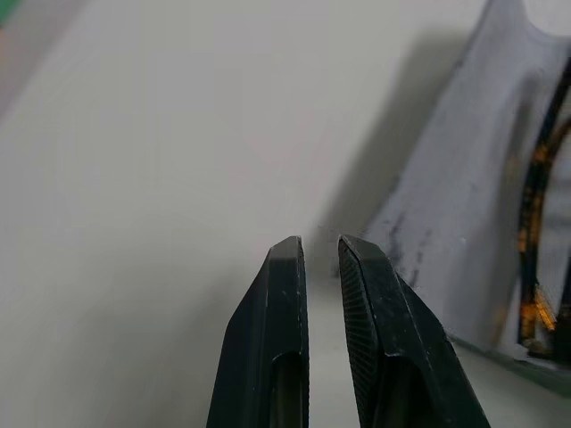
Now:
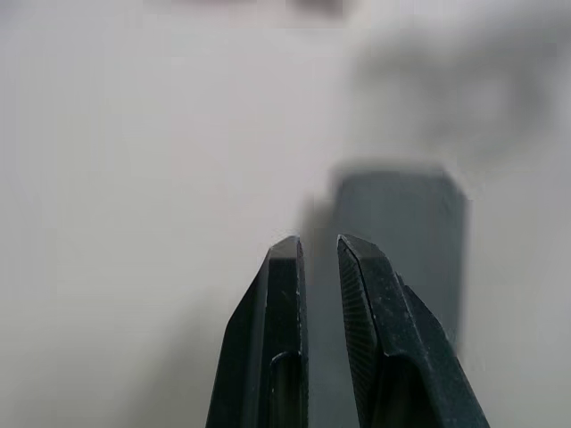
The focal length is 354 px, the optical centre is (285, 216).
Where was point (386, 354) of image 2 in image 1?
on the gripper
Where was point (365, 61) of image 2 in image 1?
out of view
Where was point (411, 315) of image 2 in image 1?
on the gripper
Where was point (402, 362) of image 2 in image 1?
on the gripper
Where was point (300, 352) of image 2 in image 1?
on the gripper
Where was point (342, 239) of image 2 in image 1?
on the gripper
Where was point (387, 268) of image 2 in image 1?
on the gripper
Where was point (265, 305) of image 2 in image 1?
on the gripper
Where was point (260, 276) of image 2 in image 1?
on the gripper
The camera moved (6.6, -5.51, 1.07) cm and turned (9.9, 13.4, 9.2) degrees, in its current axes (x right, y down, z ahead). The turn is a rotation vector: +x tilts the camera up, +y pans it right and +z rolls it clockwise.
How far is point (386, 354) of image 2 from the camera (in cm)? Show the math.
Match in image 1: it moves with the camera, so can't triangulate
Depth by eye ≈ 5.8 cm
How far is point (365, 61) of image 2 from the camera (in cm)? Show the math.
Match in image 1: out of view, so can't triangulate
Depth by eye ≈ 22.9 cm
